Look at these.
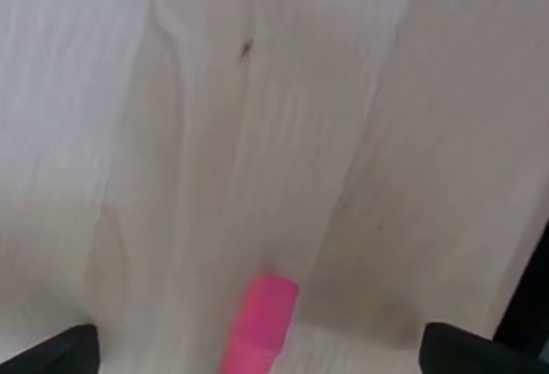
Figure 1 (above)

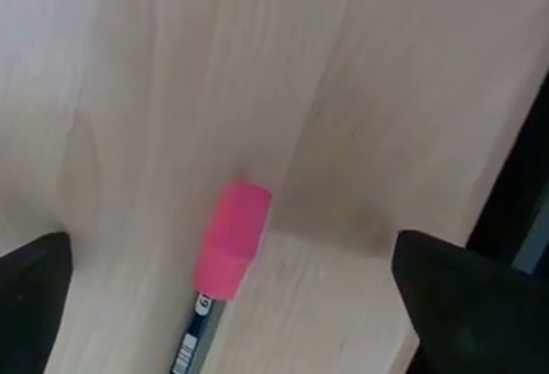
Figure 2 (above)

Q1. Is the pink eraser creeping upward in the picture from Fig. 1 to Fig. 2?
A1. yes

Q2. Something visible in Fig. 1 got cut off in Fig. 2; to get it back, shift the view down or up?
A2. up

